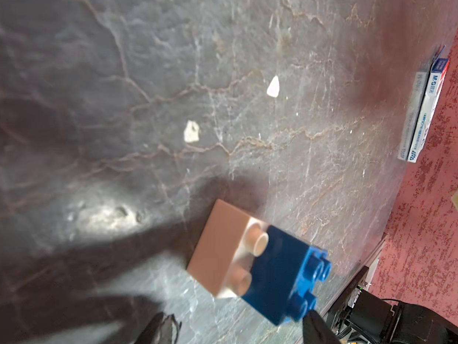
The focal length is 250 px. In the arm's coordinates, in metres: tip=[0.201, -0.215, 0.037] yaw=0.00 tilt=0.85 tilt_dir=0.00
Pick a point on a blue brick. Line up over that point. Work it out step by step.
Blue brick: at (284, 273)
Spot straight below the gripper: (192, 285)
Offset right in the image ~ 0.020 m
Offset up in the image ~ 0.014 m
Image right, in the arm's axes = (cos(yaw), sin(yaw)) = (cos(0.00), sin(0.00)) = (1.000, 0.000)
Image up, in the arm's axes = (-sin(yaw), cos(yaw)) = (0.000, 1.000)
Move = offset right * image right + offset up * image up = 0.020 * (1.000, 0.000) + 0.014 * (0.000, 1.000) = (0.020, 0.014) m
New position = tip + move = (0.201, -0.215) + (0.020, 0.014) = (0.221, -0.201) m
Distance to move = sqrt(0.020**2 + 0.014**2) = 0.024 m
Lined up before moving (within 0.02 m)? 0.024 >= 0.02, so no
